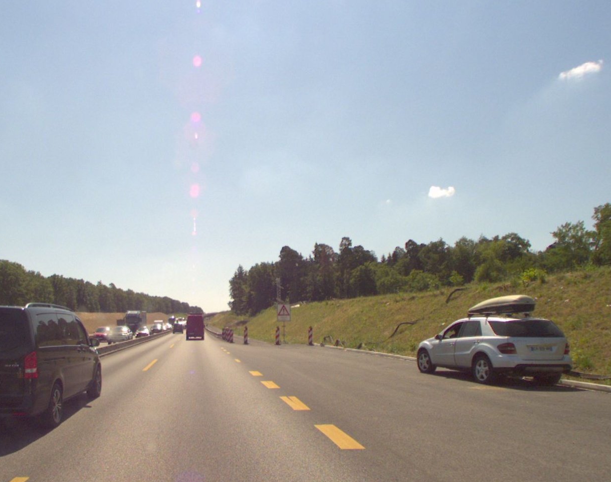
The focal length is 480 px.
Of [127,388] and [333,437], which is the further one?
[127,388]

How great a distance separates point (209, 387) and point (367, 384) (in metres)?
4.04

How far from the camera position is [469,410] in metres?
9.15

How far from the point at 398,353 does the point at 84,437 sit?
66.4ft

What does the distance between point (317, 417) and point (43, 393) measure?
14.4 feet

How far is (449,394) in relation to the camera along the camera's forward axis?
36.7 ft

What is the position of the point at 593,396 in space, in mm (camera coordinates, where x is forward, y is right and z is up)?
(11457, 5837, -3299)

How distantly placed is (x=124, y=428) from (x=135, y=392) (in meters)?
4.06

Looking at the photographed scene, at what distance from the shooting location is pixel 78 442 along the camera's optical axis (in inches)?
219

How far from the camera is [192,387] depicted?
11.4 metres

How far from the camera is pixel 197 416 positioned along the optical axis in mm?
7741

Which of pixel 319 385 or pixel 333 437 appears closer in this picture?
pixel 333 437

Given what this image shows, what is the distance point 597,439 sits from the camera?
6.95 metres

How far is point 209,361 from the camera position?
19845 mm

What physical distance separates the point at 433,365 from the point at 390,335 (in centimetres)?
1490

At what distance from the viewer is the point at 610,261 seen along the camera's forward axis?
2082 cm

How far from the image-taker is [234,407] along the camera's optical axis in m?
8.71

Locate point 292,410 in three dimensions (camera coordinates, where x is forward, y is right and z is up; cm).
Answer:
(840, -25, -294)

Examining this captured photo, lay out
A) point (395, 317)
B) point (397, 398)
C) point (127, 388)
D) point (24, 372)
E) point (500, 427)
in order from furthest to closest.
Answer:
point (395, 317)
point (127, 388)
point (397, 398)
point (500, 427)
point (24, 372)

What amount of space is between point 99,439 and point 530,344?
35.6 ft

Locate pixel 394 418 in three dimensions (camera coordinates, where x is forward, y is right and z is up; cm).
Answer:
(798, 138, -282)

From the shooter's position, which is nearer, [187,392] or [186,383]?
[187,392]

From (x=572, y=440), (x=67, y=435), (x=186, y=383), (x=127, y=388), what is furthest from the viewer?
(x=186, y=383)
